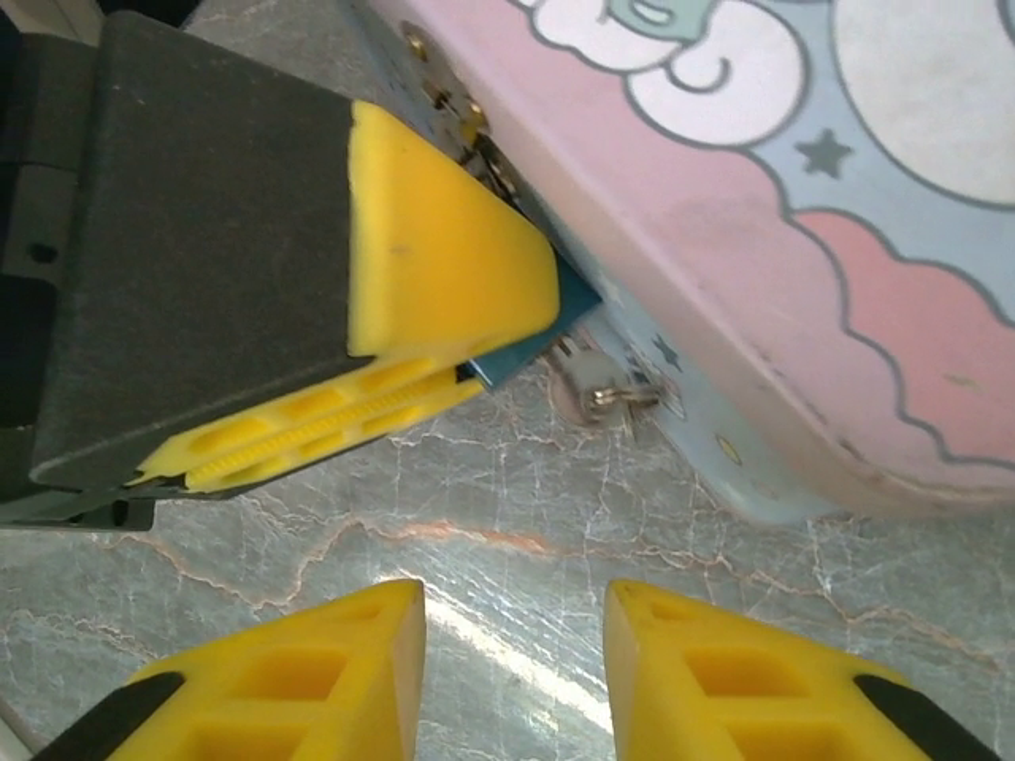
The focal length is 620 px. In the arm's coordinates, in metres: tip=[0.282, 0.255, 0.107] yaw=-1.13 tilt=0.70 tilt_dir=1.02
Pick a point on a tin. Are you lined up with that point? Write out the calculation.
Tin: at (825, 317)
Spot straight below the gripper: (650, 533)
Error right in the picture ≈ 0.043 m
Error up in the picture ≈ 0.038 m
Picture right, in the arm's axes = (cos(yaw), sin(yaw)) = (cos(-1.13), sin(-1.13)) = (0.427, -0.904)
Picture up, in the arm's axes = (-sin(yaw), cos(yaw)) = (0.904, 0.427)
Move = error right · picture right + error up · picture up = 0.043 · (0.427, -0.904) + 0.038 · (0.904, 0.427) = (0.053, -0.023) m
New position = tip + move = (0.282, 0.255) + (0.053, -0.023) = (0.335, 0.232) m
Length of the move = √(0.053² + (-0.023)²) = 0.058 m
Lined up (within 0.02 m)? 0.058 ≥ 0.02, so no
